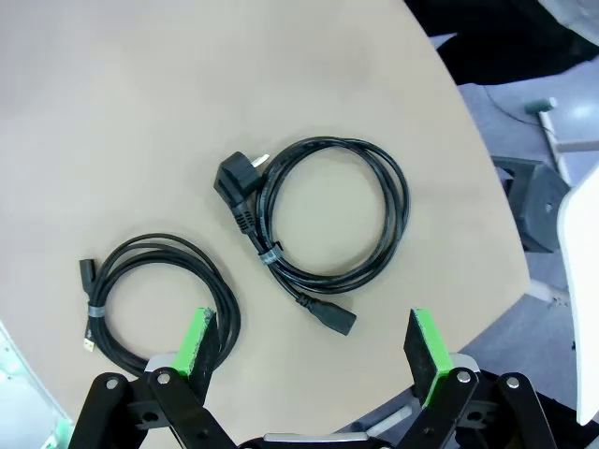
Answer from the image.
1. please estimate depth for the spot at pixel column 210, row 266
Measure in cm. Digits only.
30.0
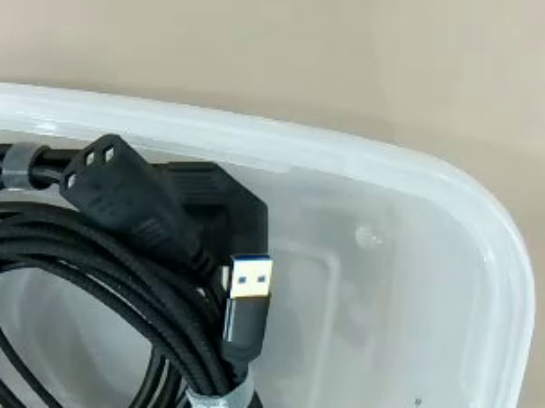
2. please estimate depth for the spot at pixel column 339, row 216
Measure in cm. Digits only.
26.8
